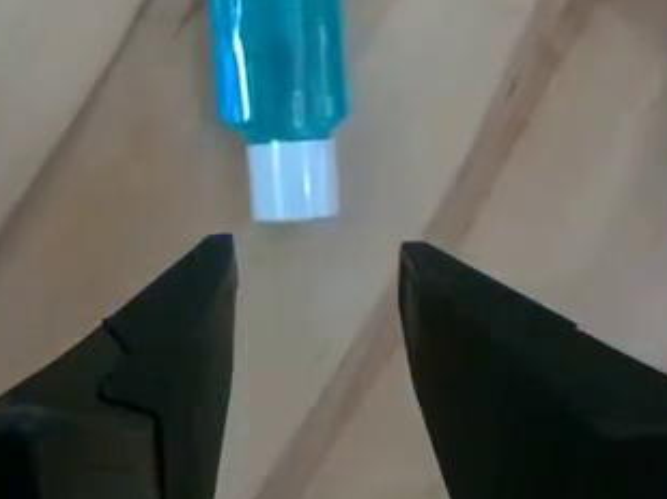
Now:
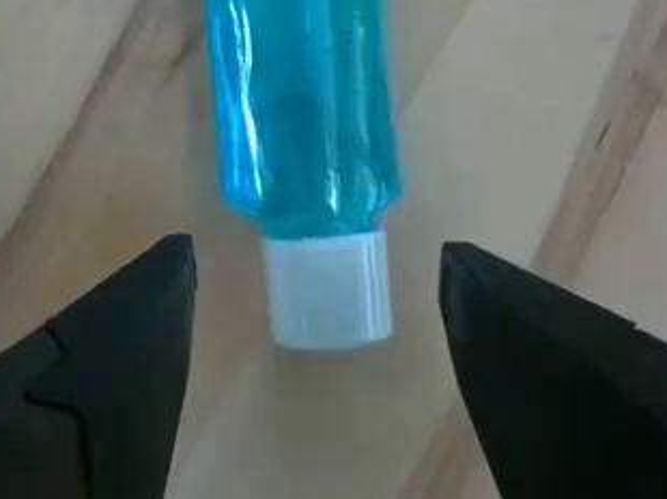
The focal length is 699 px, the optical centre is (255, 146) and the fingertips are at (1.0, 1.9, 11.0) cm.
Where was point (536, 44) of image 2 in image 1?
[461, 16]
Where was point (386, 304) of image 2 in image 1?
[335, 191]
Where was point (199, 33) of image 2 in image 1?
out of view
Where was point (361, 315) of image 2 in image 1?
[317, 197]
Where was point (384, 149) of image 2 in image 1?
[337, 83]
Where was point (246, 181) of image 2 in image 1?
[236, 104]
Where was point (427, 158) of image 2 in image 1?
[373, 94]
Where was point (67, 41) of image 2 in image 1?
[107, 1]
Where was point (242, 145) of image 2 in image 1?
[233, 78]
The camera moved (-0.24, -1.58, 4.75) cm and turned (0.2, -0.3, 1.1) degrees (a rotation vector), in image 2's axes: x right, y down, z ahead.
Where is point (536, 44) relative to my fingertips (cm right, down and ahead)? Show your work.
Same point in image 1: (461, 16)
Lens distortion: small
With the camera's turn undone = (461, 16) rotated by (-0.2, 0.3, -1.1) degrees = (462, 14)
Shift in x = 462 - 536 = -74 px
Pixels from centre = 462 - 255 = 207 px
Depth = (focal length * move right - pixels from centre * move ahead) / shift = (699 * (-0.24) - 207 * 4.75) / (-74) = (-167.76 - 983.25) / (-74) = -1151.01 / (-74) = 15.6 cm
Right of the camera = (x - centre x) * depth / focal length = (536 - 255) * 15.6 / 699 = 6.3 cm
Down from the camera = (y - centre y) * depth / focal length = (44 - 146) * 15.6 / 699 = -2.3 cm
From the fingertips = (right, down, depth) - fingertips = (6.3, -2.3, 15.6) - (1.0, 1.9, 11.0) = (5.3, -4.2, 4.6) cm
Between the fingers? no
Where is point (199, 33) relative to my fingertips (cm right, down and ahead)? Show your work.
Same point in image 1: out of view, so can't triangulate
Depth by eye ≈ 13.6 cm
Right of the camera = (x - centre x) * depth / focal length = (199 - 255) * 13.6 / 699 = -1.1 cm
Down from the camera = (y - centre y) * depth / focal length = (33 - 146) * 13.6 / 699 = -2.2 cm
From the fingertips = (right, down, depth) - fingertips = (-1.1, -2.2, 13.6) - (1.0, 1.9, 11.0) = (-2.1, -4.1, 2.6) cm
Between the fingers? no
